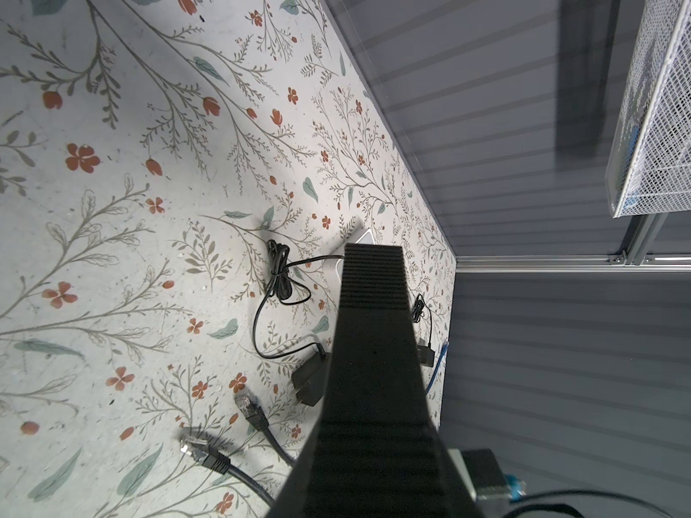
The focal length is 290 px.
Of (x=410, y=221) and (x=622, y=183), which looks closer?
(x=622, y=183)

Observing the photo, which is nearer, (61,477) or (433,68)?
(61,477)

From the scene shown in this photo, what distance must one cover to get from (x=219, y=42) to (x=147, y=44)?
65 millimetres

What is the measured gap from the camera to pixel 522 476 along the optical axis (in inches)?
26.19

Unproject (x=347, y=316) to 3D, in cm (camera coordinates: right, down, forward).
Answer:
(0.1, 1.7, 9.1)

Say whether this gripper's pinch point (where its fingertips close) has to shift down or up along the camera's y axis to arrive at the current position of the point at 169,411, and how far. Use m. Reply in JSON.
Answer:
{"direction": "down", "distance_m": 0.058}

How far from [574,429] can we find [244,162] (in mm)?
874

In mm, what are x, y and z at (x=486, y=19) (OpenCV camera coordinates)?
(194, -306, 380)

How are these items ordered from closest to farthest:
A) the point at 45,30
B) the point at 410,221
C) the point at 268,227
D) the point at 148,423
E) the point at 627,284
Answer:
the point at 45,30, the point at 148,423, the point at 268,227, the point at 410,221, the point at 627,284

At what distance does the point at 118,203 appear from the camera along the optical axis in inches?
8.37

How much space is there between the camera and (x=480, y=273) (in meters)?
0.93

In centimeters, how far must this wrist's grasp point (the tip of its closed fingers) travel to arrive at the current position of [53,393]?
20.2

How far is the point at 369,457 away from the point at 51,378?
220 mm

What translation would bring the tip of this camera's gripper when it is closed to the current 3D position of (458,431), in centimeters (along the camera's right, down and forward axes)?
(30.9, 39.6, 68.6)

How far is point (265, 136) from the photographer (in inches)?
12.27

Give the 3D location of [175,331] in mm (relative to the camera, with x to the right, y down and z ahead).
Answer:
(-130, 53, 240)

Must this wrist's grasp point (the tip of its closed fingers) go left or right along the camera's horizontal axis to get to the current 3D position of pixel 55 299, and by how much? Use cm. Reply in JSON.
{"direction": "left", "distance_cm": 17.7}

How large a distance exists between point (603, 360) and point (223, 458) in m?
0.86

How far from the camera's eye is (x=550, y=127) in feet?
1.57

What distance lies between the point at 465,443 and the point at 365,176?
721 millimetres

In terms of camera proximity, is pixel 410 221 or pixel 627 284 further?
pixel 627 284

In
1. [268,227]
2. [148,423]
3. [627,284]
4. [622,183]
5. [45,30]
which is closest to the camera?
[45,30]

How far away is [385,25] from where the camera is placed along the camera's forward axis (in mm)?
427

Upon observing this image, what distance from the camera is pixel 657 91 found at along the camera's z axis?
27.1 centimetres

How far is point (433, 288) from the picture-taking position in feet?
2.37

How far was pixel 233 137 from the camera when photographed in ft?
0.93

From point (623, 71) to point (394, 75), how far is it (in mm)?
332
